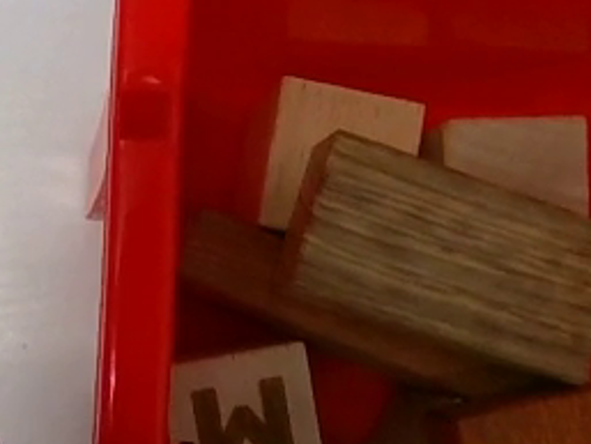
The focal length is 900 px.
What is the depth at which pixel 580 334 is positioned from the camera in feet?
0.558

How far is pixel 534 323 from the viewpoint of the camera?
0.168 m

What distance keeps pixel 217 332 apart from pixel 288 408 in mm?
26

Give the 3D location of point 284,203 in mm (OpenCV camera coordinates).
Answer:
(-3, -3, 176)

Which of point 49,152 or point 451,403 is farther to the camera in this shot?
point 49,152

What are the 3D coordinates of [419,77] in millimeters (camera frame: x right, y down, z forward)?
(22, -26, 181)

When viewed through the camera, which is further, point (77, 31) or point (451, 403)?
point (77, 31)

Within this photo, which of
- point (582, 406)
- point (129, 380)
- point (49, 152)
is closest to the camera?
point (129, 380)

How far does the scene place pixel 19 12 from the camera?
197 mm

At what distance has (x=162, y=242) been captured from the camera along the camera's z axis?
12.3 centimetres

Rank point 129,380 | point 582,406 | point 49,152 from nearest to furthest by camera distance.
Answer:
point 129,380, point 582,406, point 49,152

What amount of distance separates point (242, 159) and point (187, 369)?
0.047 metres

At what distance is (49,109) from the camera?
0.645ft

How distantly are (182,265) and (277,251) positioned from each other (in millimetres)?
18

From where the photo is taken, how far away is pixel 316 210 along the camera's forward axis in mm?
162

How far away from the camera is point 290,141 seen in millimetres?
177

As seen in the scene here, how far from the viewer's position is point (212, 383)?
0.170 meters

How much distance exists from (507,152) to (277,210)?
0.046 m

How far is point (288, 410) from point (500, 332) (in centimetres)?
4.0

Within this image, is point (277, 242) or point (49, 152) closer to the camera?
point (277, 242)

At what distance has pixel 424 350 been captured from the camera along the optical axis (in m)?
0.173

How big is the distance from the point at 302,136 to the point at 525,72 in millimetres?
41

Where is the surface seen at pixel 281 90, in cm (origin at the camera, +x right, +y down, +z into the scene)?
(-0.3, -2.5, 17.9)
